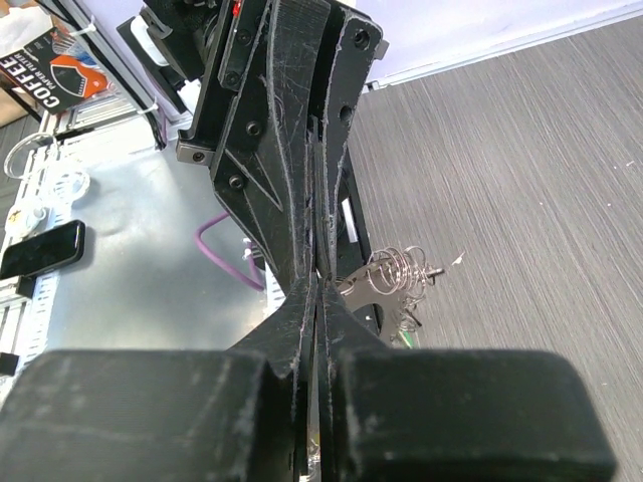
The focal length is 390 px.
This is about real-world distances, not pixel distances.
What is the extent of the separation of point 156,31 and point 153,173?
440 millimetres

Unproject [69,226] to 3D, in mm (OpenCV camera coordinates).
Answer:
(-403, -23, 621)

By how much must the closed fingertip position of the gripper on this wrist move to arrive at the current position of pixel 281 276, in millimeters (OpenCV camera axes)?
(-15, -2, 20)

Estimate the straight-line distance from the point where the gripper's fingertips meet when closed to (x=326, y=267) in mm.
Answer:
14

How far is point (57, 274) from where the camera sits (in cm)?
60.3

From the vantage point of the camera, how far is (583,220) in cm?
45.6

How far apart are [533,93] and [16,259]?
2.707ft

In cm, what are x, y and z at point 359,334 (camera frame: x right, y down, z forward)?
(0.8, 2.2, 9.0)

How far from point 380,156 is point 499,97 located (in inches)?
7.60

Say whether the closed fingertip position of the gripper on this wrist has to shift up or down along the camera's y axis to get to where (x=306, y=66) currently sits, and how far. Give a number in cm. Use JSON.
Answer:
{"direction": "up", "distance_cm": 9.0}

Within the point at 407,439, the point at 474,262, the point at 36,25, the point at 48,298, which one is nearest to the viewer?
the point at 407,439

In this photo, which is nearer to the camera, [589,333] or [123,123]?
[589,333]

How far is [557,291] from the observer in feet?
1.403

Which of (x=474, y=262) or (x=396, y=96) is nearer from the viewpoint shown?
(x=474, y=262)

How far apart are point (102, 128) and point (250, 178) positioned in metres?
0.706

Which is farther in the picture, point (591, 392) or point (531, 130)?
point (531, 130)

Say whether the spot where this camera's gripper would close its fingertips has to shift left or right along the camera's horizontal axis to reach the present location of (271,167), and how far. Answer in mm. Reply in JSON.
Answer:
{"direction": "left", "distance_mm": 21}

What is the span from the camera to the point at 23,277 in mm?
589

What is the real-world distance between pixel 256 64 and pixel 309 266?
0.089 m

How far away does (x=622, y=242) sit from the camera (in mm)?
435

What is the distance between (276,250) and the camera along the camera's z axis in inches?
6.84

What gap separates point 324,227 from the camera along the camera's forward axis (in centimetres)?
16.5

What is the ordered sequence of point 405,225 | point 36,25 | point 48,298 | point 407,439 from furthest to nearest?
point 36,25
point 48,298
point 405,225
point 407,439

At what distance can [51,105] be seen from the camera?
2.565 ft

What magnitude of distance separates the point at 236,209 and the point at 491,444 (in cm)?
17.5

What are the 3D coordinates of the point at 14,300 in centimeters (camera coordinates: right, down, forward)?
(-46.6, 9.1, 58.8)

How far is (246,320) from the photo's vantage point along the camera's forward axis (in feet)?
1.633
